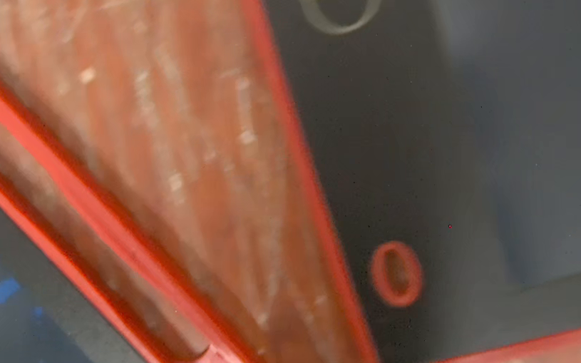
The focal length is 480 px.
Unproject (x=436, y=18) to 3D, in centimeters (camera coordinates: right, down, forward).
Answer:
(2.6, -2.7, 8.6)

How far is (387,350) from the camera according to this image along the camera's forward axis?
9.8 centimetres

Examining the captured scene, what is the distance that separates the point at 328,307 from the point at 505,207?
3.9 cm

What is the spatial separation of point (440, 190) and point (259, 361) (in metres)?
0.05

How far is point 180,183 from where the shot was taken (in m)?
0.10

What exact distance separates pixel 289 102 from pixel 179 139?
23 millimetres

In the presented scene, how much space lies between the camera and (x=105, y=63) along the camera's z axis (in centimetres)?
9.2

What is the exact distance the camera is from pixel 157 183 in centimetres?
9.7

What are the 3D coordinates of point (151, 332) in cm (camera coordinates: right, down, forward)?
(-3.0, 3.0, 10.3)

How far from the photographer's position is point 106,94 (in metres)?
0.09

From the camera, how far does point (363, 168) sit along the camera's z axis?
9.2 centimetres

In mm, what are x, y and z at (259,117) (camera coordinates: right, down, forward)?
(-6, -12, 92)

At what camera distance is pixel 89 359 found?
0.10 meters

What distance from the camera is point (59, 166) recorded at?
0.10 m

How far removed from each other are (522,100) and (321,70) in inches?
1.44

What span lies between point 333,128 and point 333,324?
3.8cm

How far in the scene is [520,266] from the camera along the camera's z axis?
94 mm

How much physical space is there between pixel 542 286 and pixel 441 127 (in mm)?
35
